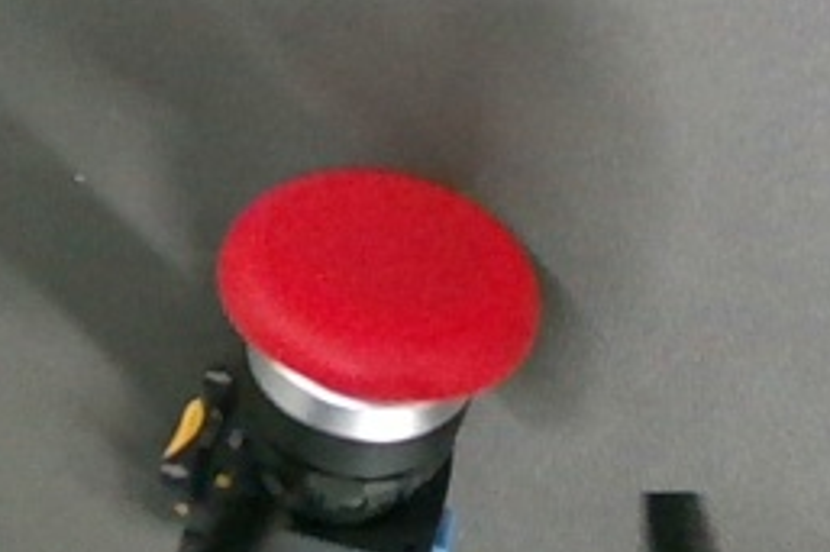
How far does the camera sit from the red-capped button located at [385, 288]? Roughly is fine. approx. 6in
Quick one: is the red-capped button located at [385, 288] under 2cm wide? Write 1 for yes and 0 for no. 0
